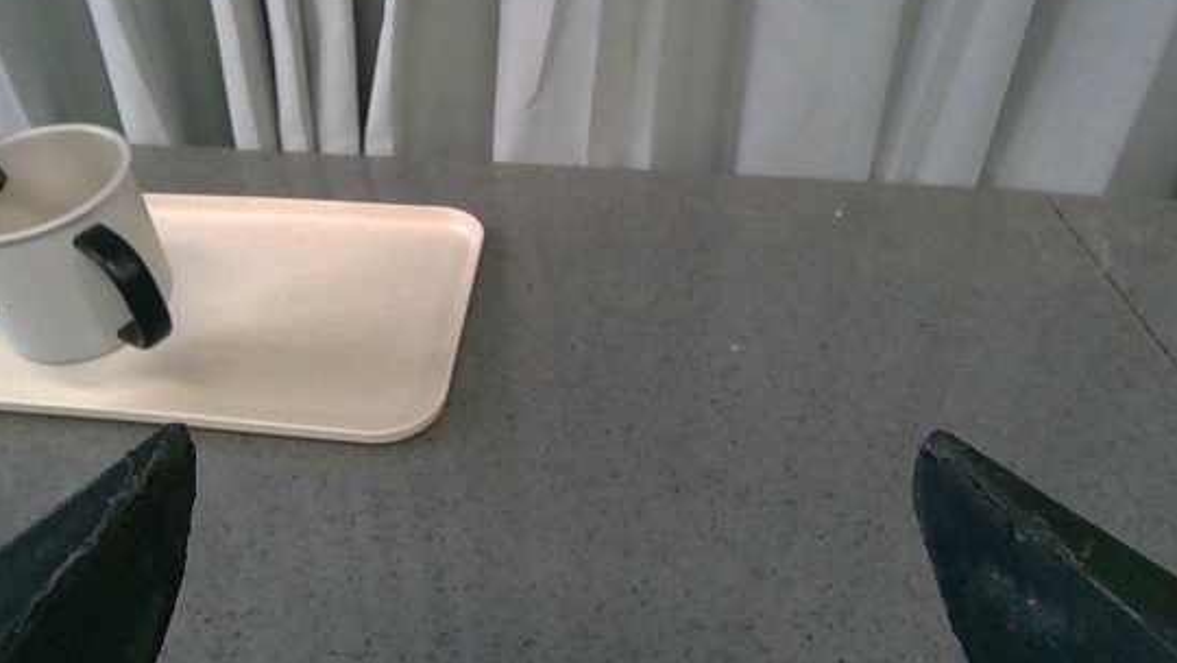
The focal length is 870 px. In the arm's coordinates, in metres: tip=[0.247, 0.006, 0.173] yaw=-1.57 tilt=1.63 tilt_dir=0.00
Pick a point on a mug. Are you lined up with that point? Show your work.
Mug: at (59, 258)
Spot straight below the gripper: below the picture
Offset right in the picture: about -0.209 m
Offset up in the picture: about 0.278 m
Picture right, in the arm's axes = (cos(yaw), sin(yaw)) = (cos(-1.57), sin(-1.57)) = (0.001, -1.000)
Picture up, in the arm's axes = (-sin(yaw), cos(yaw)) = (1.000, 0.001)
Move = offset right * picture right + offset up * picture up = -0.209 * (0.001, -1.000) + 0.278 * (1.000, 0.001) = (0.278, 0.209) m
Target = tip + move = (0.247, 0.006) + (0.278, 0.209) = (0.525, 0.215) m
Distance to move = sqrt(0.278^2 + 0.209^2) = 0.348 m
Lined up (within 0.02 m)? 0.348 >= 0.02, so no
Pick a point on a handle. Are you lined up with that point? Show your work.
Handle: at (99, 243)
Spot straight below the gripper: below the picture
Offset right in the picture: about -0.191 m
Offset up in the picture: about 0.282 m
Picture right, in the arm's axes = (cos(yaw), sin(yaw)) = (cos(-1.57), sin(-1.57)) = (0.001, -1.000)
Picture up, in the arm's axes = (-sin(yaw), cos(yaw)) = (1.000, 0.001)
Move = offset right * picture right + offset up * picture up = -0.191 * (0.001, -1.000) + 0.282 * (1.000, 0.001) = (0.282, 0.191) m
Target = tip + move = (0.247, 0.006) + (0.282, 0.191) = (0.529, 0.197) m
Distance to move = sqrt(0.282^2 + 0.191^2) = 0.341 m
Lined up (within 0.02 m)? 0.341 >= 0.02, so no
